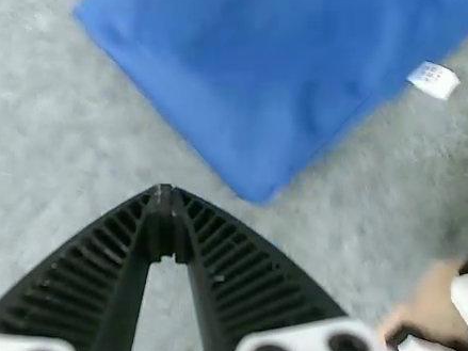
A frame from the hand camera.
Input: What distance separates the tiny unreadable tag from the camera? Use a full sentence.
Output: The tiny unreadable tag sits 263 mm from the camera.
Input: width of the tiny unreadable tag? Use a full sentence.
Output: The breadth of the tiny unreadable tag is about 24 mm.
